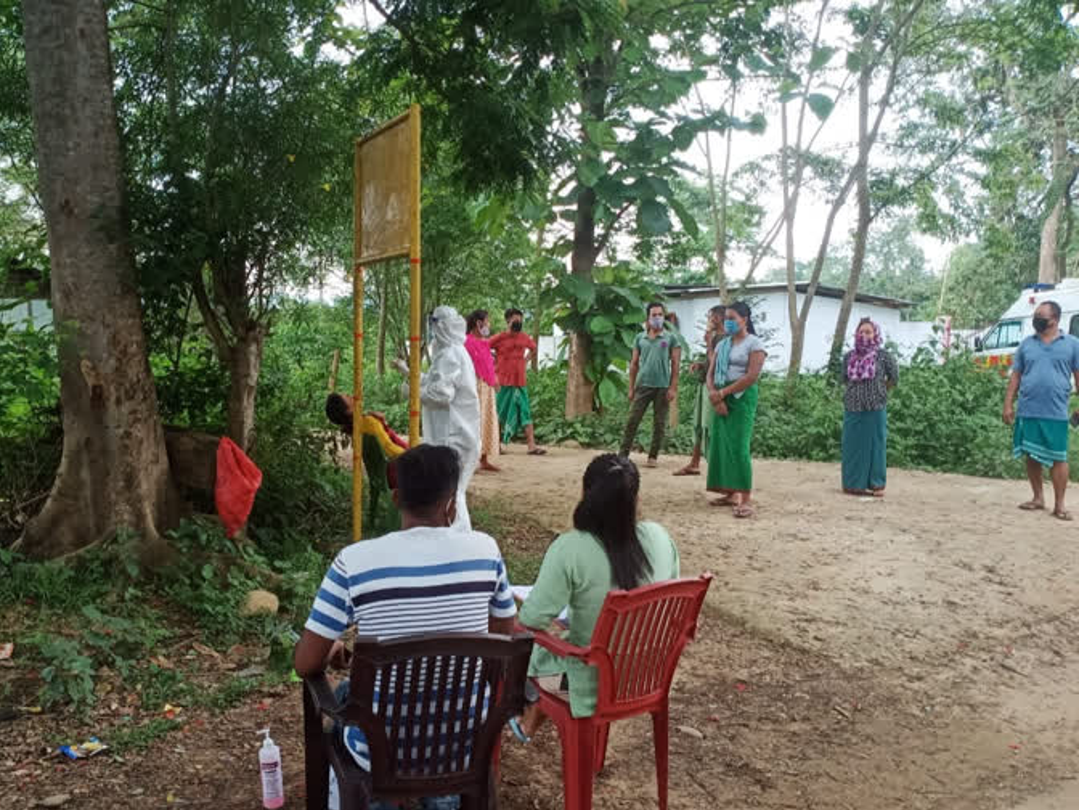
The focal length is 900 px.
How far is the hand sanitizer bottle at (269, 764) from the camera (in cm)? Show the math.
Endpoints: (267, 727), (274, 809)
Real size ≈ 27.6 cm
Size in the image = √((274 − 267)² + (809 − 727)²) = 82 px
Depth = focal length × real size ÷ size in the image = 900 × 27.6 ÷ 82 = 302.9 cm
